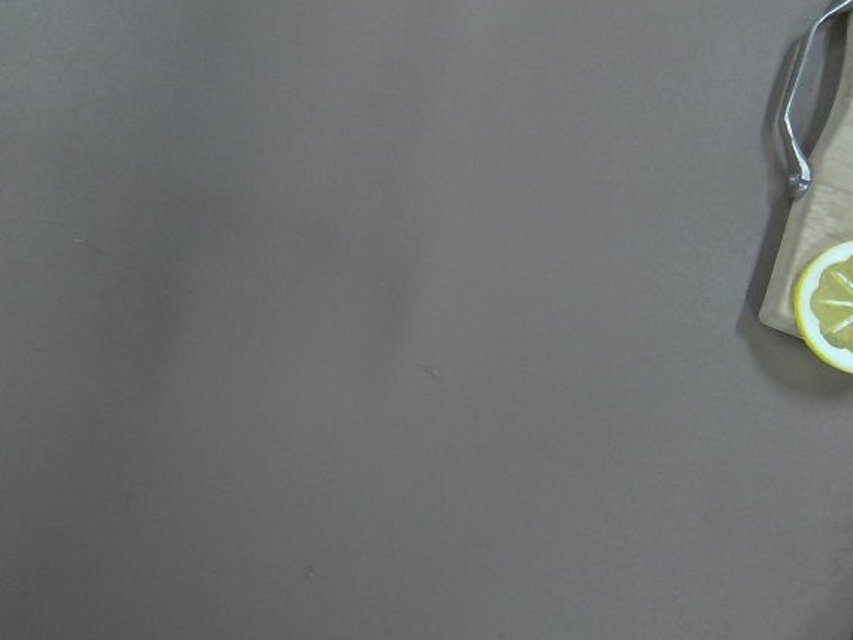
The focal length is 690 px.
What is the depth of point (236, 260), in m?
0.32
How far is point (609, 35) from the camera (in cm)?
33.2
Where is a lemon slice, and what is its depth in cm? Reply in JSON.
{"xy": [825, 287], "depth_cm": 28.5}
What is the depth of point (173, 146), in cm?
32.6
